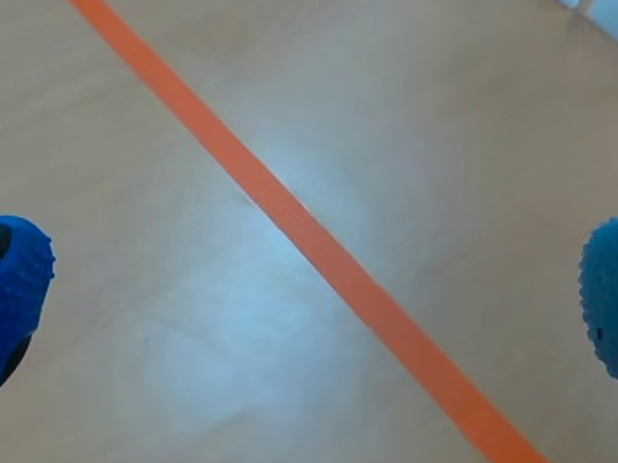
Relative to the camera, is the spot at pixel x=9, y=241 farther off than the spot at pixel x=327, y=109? No
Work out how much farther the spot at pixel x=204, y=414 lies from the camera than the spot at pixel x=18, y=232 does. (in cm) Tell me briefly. Depth difference is 21.2cm.
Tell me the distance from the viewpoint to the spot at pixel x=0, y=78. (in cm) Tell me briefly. Looks like 40.7cm.
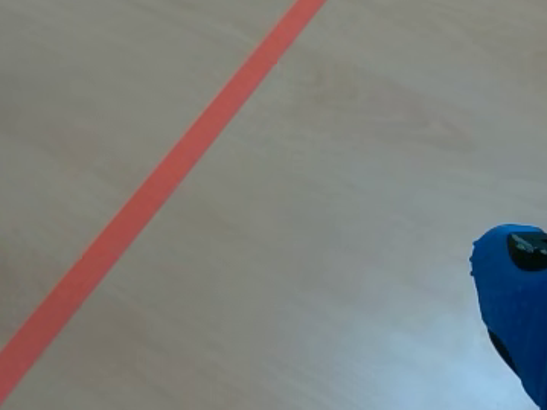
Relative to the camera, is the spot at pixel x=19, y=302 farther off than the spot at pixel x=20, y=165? No
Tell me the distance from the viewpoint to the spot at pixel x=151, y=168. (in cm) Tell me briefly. Looks like 39.7cm.
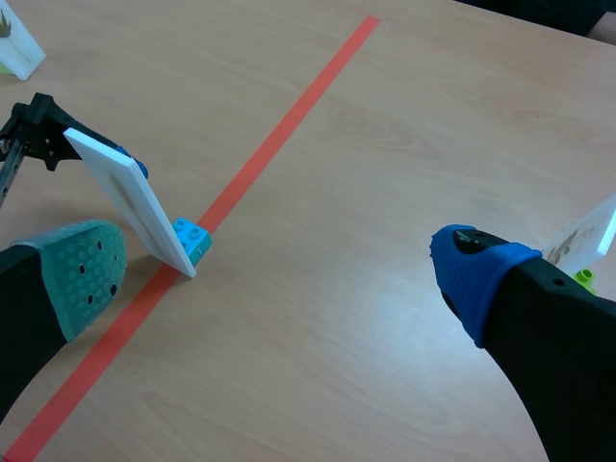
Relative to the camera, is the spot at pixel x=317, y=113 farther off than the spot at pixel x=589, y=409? Yes
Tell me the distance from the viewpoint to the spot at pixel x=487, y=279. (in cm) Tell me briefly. Looks like 8.7cm.
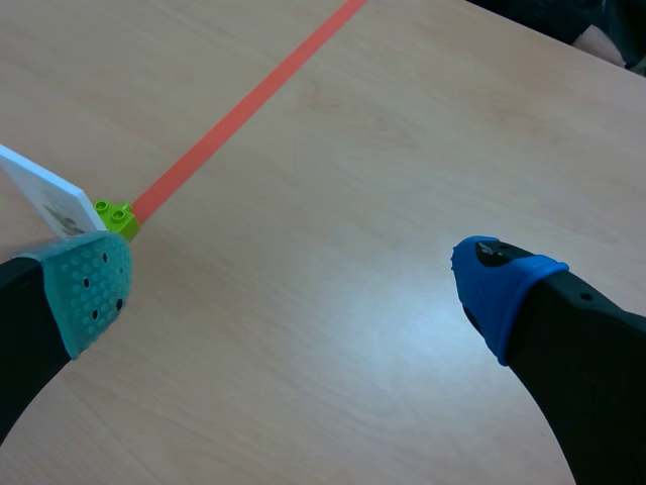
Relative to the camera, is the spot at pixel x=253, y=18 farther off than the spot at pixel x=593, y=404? Yes
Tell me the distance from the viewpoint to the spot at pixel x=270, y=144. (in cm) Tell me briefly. Looks like 38.0cm.
